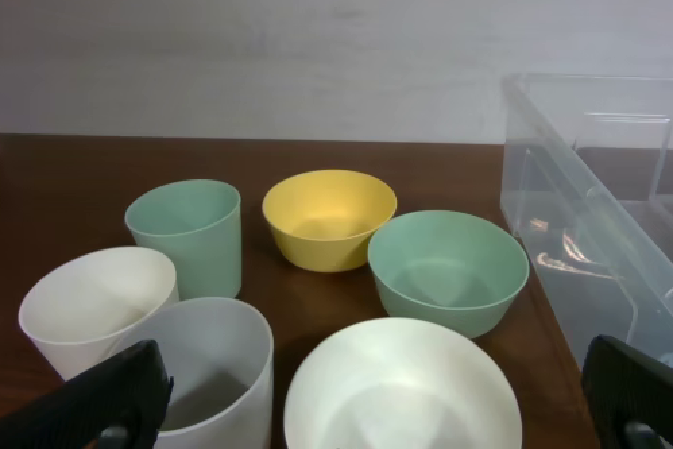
If the goal is to move the gripper toward the white bowl at (398,387), is the correct sideways direction left or right?
right
To put the yellow bowl at (327,206) where the container at (449,262) is, should it go right or left in the photo?
right
Taking the white bowl at (398,387) as the reference, is the yellow bowl at (327,206) closer or farther from the camera's point of view?
farther
The white bowl at (398,387) doesn't move. Which direction in the frame, up or down, does the yellow bowl at (327,206) have to travel to reach it?
down
To get to the white bowl at (398,387), what vertical direction in the photo does the container at (449,262) need to move in?
down
